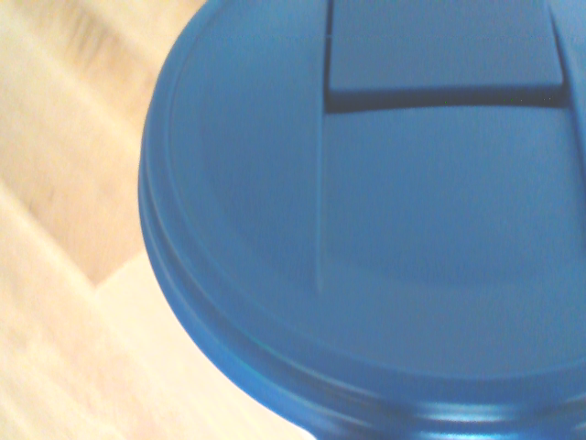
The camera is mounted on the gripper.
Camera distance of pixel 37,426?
about 39.4 cm

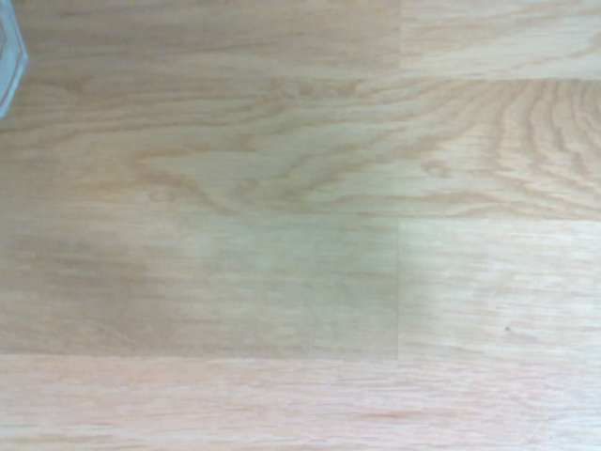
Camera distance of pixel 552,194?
about 20.2 cm

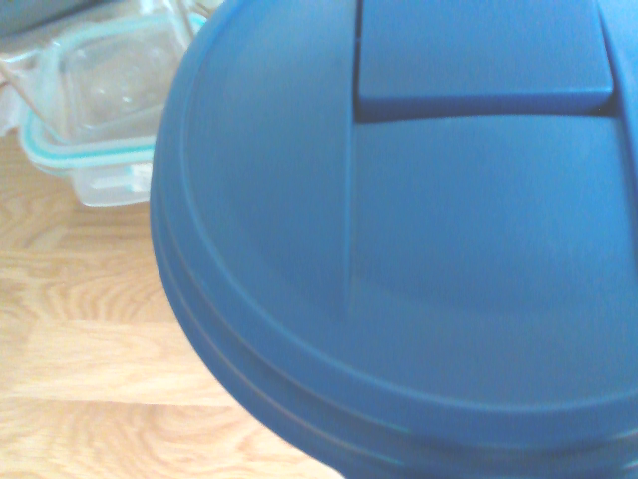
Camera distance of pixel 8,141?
about 45.8 cm

